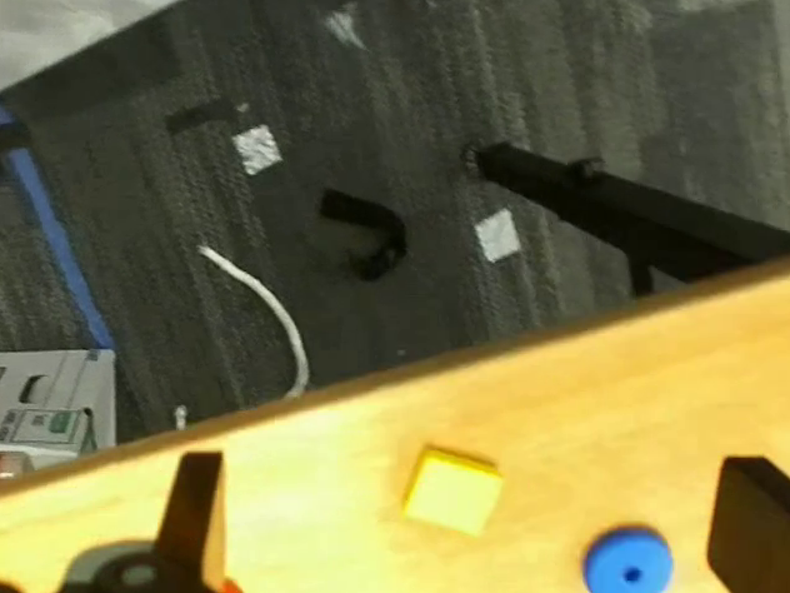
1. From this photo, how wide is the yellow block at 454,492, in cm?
Approx. 4 centimetres.
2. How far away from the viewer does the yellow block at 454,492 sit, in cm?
Approx. 37 centimetres.
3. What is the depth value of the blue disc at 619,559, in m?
Approx. 0.38 metres.
